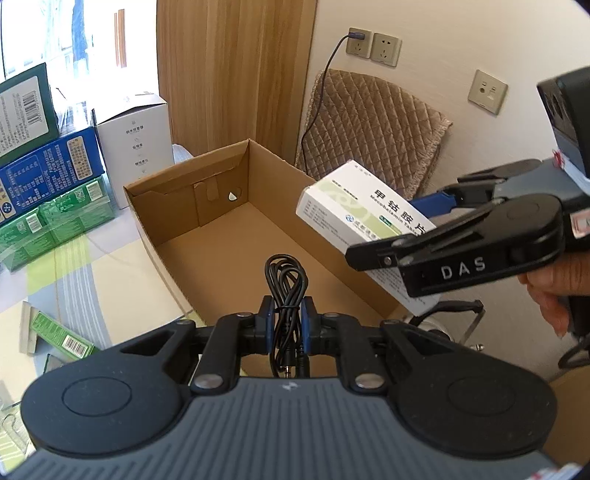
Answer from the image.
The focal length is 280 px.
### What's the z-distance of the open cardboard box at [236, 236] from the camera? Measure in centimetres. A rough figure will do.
About 46 centimeters.

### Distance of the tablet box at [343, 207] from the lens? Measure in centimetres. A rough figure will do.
About 17 centimeters.

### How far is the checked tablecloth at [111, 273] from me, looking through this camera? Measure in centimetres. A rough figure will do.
About 38 centimeters.

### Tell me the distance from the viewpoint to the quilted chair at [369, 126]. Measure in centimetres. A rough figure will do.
About 69 centimeters.

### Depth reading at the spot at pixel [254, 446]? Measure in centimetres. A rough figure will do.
About 4 centimeters.

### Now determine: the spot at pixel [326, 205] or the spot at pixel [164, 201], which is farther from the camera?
The spot at pixel [164, 201].

